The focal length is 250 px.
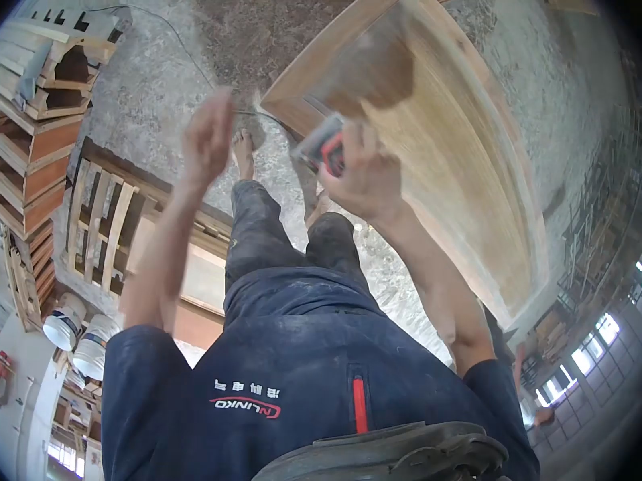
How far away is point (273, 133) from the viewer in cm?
102.0

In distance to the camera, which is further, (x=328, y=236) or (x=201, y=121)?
(x=328, y=236)

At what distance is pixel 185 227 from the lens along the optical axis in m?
0.301

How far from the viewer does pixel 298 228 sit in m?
1.302

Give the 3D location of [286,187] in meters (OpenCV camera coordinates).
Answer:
(-0.165, -0.257, 1.184)

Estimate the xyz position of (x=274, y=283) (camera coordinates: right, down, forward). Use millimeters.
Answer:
(-89, 81, 462)

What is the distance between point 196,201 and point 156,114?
945mm

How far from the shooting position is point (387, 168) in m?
0.304

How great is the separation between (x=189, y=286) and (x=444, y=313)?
1.210 meters

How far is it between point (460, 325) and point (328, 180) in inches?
10.73

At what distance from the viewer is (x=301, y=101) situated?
0.385 metres

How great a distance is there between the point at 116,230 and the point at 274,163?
88.1 cm

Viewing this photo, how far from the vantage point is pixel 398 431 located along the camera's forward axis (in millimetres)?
79

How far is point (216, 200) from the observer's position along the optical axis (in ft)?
3.725

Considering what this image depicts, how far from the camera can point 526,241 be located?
75.0 centimetres

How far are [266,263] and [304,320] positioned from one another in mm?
254

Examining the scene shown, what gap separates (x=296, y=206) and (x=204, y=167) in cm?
94.1

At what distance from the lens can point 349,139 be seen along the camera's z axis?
30.5 centimetres

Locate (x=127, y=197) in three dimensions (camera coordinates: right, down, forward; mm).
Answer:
(-909, -212, 891)
